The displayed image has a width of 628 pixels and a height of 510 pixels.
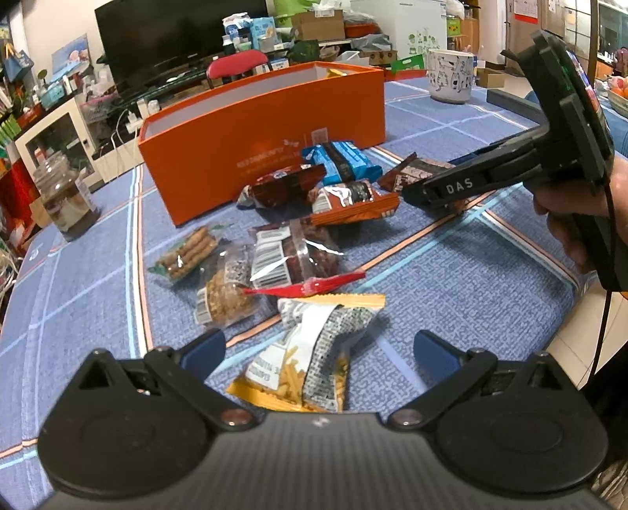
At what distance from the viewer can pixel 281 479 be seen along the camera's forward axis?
0.042 m

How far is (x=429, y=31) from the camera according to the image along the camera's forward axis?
152.1 centimetres

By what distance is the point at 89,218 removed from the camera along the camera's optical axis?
1.101 feet

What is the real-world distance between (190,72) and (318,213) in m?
1.609

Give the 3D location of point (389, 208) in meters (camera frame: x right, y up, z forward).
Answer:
(0.051, 0.039, 0.218)

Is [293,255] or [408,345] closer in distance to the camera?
[408,345]

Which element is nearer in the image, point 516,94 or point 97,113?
point 97,113

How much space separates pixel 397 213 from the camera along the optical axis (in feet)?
0.842

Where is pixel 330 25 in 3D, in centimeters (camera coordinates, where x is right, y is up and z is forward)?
(4.0, 144.6, 137.0)

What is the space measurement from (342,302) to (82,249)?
37.4cm

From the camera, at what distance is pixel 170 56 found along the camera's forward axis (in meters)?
1.230

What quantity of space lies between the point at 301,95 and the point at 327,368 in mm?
260

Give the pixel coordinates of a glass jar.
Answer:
[64, 195]

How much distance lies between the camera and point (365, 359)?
6.54 inches

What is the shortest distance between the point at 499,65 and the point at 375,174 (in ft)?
13.933

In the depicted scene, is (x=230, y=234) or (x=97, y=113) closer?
(x=230, y=234)

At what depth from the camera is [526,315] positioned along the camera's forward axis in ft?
0.541

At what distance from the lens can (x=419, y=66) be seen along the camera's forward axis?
4.933ft
